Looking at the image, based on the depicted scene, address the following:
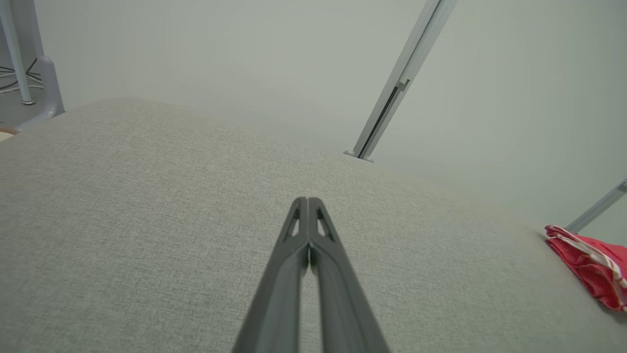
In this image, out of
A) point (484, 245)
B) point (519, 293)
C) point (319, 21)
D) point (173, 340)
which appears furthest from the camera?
point (319, 21)

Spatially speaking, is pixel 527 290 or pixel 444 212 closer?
pixel 527 290

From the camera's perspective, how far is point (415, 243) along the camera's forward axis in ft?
1.009

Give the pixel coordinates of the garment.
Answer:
(590, 264)

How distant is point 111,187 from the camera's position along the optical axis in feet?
0.751

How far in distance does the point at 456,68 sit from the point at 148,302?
33.05 inches

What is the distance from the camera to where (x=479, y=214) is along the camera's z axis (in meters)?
0.450

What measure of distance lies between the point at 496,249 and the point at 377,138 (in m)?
0.509

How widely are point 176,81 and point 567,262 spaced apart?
3.361ft

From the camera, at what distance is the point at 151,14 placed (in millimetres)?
598

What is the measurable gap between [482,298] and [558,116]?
0.833m

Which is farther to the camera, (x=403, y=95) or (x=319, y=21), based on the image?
(x=403, y=95)

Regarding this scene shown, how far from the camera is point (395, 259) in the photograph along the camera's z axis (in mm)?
273

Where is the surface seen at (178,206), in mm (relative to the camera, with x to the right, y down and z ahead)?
(-134, 19, 234)

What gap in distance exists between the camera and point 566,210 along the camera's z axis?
959 mm

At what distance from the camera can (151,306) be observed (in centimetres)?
16.4

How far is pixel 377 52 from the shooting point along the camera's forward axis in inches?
25.76

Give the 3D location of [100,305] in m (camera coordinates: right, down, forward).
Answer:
(-0.145, 0.080, 0.154)
